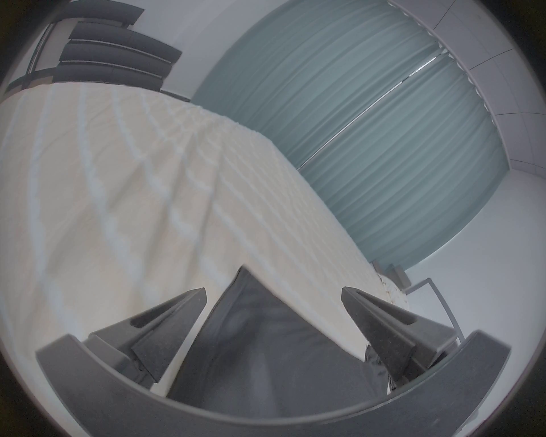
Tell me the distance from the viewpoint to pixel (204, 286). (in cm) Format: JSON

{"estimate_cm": 13.9}

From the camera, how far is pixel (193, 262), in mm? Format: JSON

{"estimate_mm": 145}

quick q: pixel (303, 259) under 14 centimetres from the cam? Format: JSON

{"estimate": false}

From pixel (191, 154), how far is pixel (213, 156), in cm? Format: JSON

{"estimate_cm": 6.0}

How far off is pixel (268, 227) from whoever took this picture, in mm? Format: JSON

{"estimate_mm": 302}

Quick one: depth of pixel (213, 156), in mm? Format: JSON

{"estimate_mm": 306}

